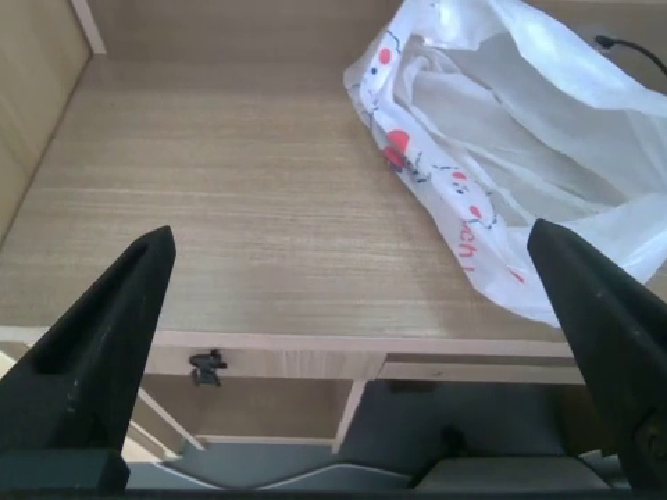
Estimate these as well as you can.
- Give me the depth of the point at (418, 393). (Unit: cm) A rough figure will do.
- ~103 cm.
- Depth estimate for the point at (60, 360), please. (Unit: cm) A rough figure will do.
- ~8 cm.
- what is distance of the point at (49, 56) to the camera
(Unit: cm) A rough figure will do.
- ~40 cm.
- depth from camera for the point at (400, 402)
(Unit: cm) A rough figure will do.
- ~101 cm.
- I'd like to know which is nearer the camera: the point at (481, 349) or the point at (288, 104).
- The point at (481, 349).
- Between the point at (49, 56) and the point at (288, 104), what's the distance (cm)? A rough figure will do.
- ~23 cm.
